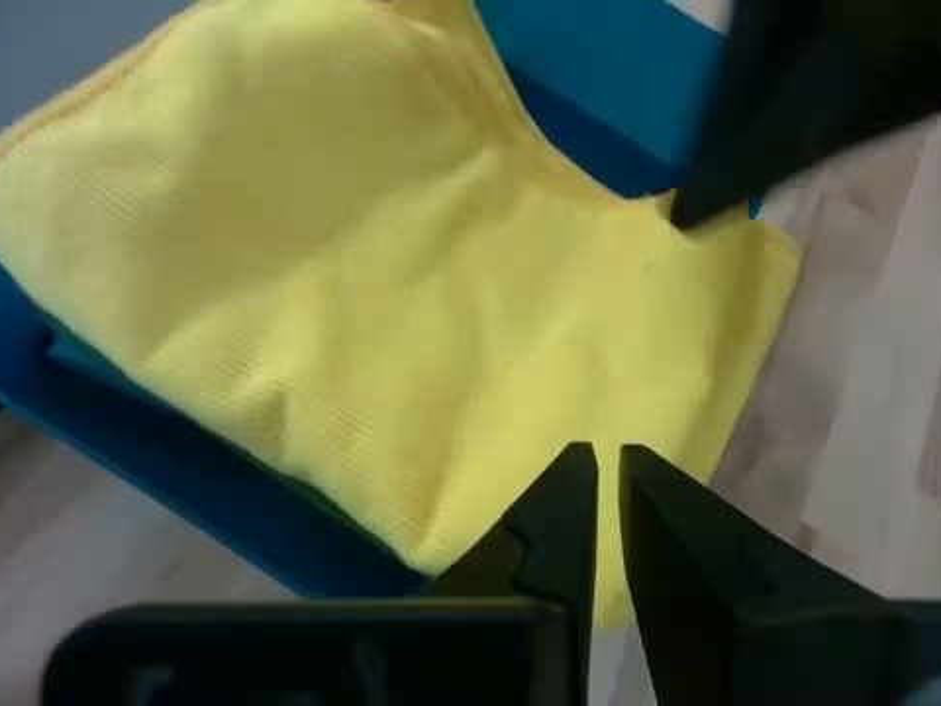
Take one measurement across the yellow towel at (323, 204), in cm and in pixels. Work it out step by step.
Physical span ≈ 18.8 cm
Opposite edges: (112, 63), (712, 465)
Apparent span = √((712 − 112)² + (465 − 63)²) = 722 px
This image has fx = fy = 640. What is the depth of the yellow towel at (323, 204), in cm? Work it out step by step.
Depth = focal length × physical span ÷ apparent span = 640 × 18.8 ÷ 722 = 16.7 cm
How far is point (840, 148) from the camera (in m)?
0.141
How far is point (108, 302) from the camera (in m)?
0.152
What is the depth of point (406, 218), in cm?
19.9
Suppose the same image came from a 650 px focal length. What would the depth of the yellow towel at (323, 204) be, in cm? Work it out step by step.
Depth = focal length × physical span ÷ apparent span = 650 × 18.8 ÷ 722 = 16.9 cm
